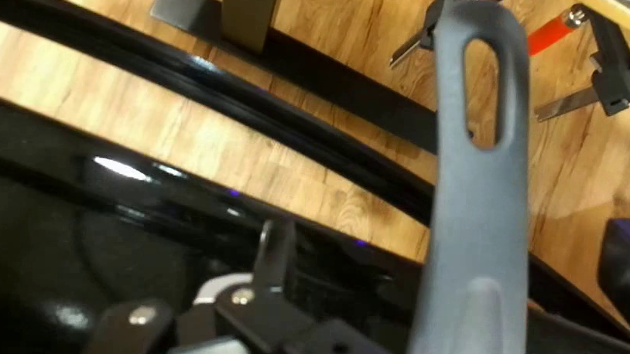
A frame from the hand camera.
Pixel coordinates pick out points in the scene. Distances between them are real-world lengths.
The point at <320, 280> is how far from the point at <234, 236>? 4.2 cm
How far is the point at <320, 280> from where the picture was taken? 24.8 cm
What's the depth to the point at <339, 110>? 119.4 cm
